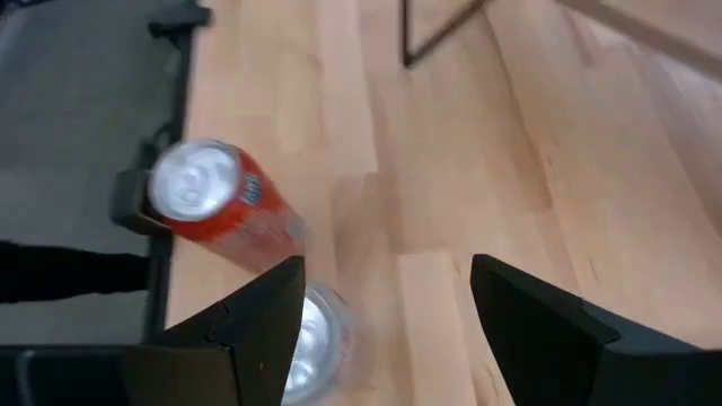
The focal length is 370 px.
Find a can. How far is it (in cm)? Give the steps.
Position in the image: (219, 203)
Opposite edges: (209, 247), (253, 159)
Size in pixels = √((253 - 209)² + (247 - 159)²) = 98 px
True size ≈ 6.0 cm
Distance = focal length · true size / size in pixels = 370 · 6.0 / 98 = 22.7 cm
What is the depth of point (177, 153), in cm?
22.1
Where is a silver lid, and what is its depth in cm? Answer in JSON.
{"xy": [196, 174], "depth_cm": 21.5}
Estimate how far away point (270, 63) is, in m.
0.403
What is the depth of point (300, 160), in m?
0.350
